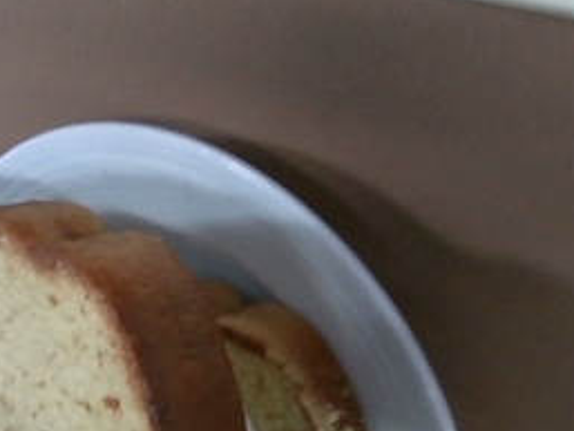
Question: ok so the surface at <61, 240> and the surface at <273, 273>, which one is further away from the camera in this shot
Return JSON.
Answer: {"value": "surface at <273, 273>"}

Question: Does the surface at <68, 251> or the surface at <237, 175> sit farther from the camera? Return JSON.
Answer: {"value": "surface at <237, 175>"}

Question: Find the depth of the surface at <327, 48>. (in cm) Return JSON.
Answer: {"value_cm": 24.1}

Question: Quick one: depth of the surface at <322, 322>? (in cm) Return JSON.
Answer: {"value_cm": 22.1}

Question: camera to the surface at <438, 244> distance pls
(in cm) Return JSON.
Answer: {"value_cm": 23.7}

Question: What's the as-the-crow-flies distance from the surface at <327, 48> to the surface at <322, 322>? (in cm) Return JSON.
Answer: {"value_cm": 7.6}

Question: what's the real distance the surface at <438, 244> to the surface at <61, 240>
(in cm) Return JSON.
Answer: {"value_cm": 10.9}

